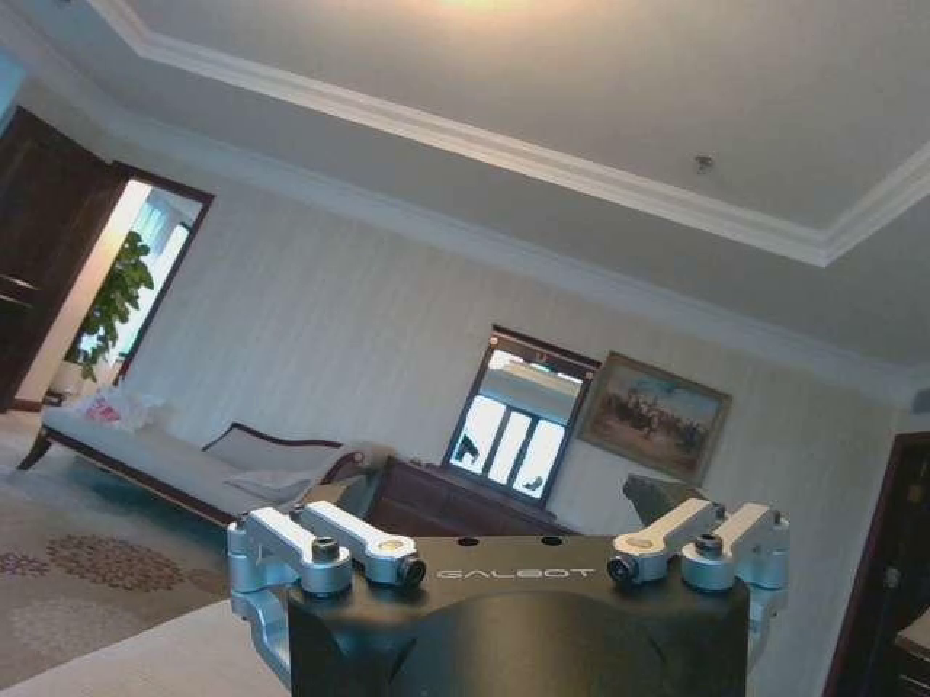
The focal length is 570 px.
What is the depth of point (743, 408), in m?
3.53
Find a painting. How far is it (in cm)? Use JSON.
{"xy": [653, 414], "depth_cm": 357.2}
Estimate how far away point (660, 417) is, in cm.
356.4
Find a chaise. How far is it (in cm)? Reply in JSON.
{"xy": [188, 465], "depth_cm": 311.7}
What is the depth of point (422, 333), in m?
3.83
